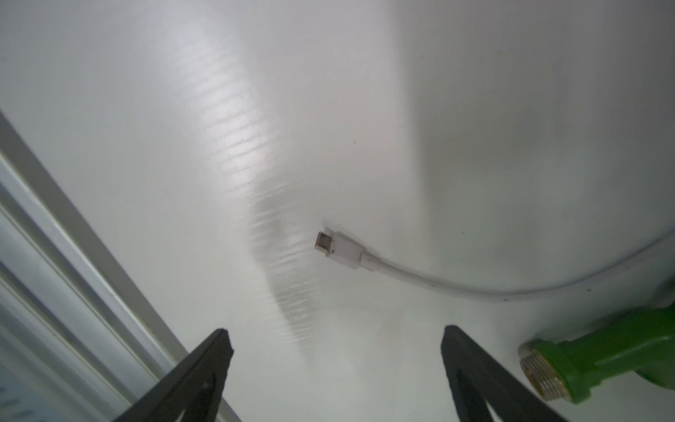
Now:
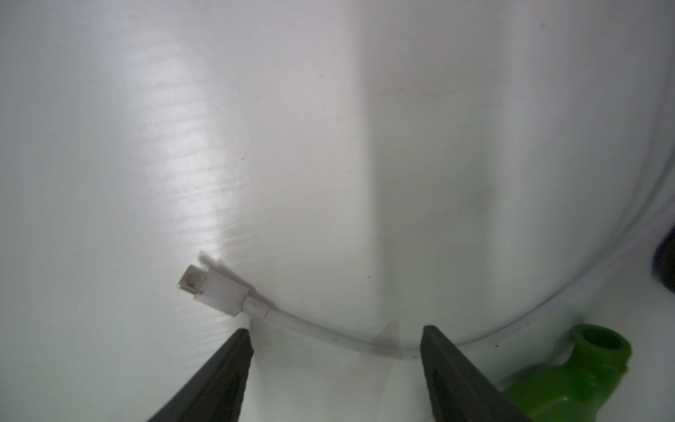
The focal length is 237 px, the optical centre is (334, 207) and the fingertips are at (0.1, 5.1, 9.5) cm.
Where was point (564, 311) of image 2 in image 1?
[669, 256]
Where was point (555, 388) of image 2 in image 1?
[655, 329]
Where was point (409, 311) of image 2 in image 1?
[499, 262]
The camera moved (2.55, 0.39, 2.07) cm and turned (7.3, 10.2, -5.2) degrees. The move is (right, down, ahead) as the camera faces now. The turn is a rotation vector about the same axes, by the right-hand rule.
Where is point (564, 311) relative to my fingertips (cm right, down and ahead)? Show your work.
In image 1: (669, 256)
Lens distortion: small, but non-square pixels can throw off triangulation
Estimated depth ≈ 12.8 cm
Right of the camera ≈ 12.5 cm
Down from the camera ≈ 5.3 cm
From the fingertips = (right, down, depth) - fingertips = (12.5, 5.3, 12.8) - (0.1, 5.1, 9.5) = (12.4, 0.2, 3.3) cm
Between the fingers? no
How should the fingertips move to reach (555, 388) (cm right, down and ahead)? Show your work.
In image 1: (655, 329)
Lens distortion: small, but non-square pixels can throw off triangulation
Estimated depth ≈ 12.0 cm
Right of the camera ≈ 11.2 cm
Down from the camera ≈ 8.6 cm
From the fingertips = (right, down, depth) - fingertips = (11.2, 8.6, 12.0) - (0.1, 5.1, 9.5) = (11.1, 3.5, 2.5) cm
Between the fingers? no
